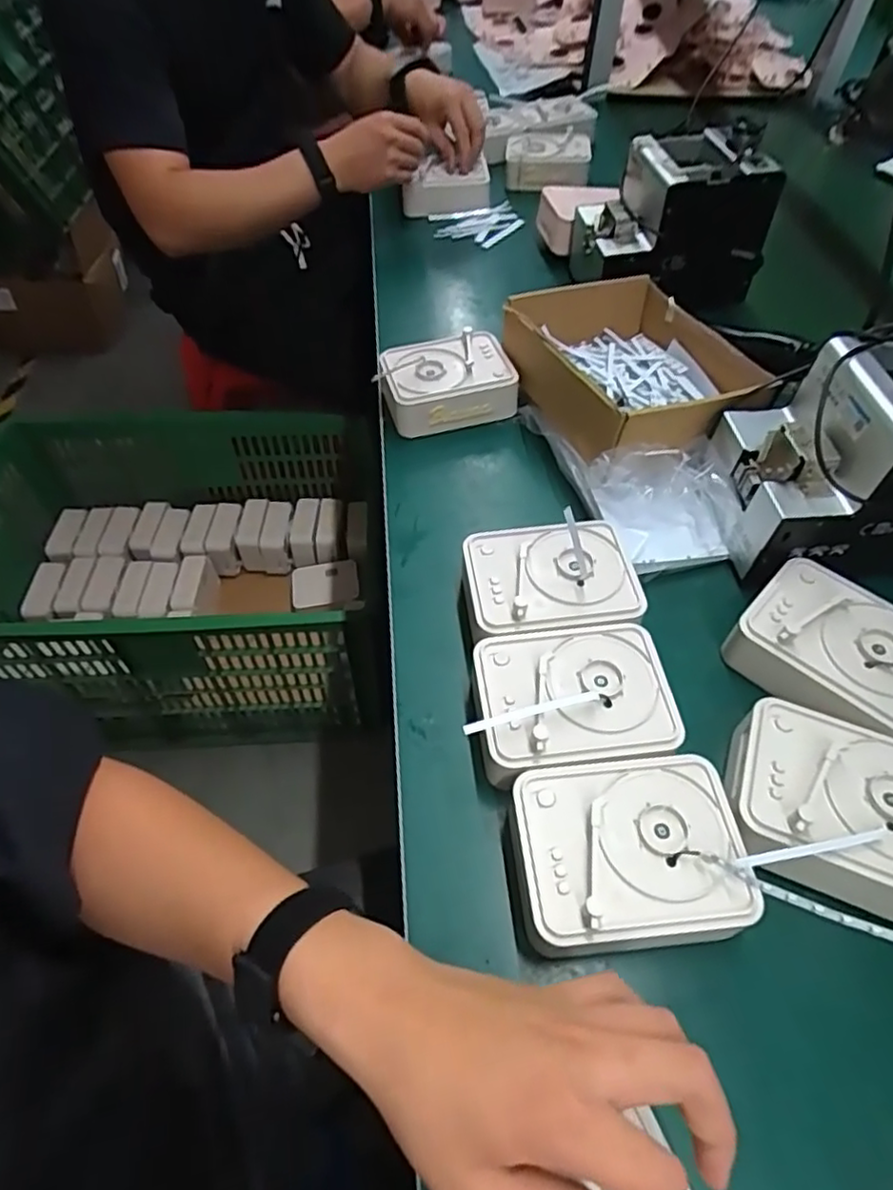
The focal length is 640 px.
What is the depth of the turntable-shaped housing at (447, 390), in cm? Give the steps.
Edges: (384, 400), (515, 367)
Actual span ≈ 13.9 cm
Span in the image = sqrt((515 - 384)^2 + (400 - 367)^2) = 135 px
Depth = focal length * actual span / span in the image = 640 * 13.9 / 135 = 65.9 cm
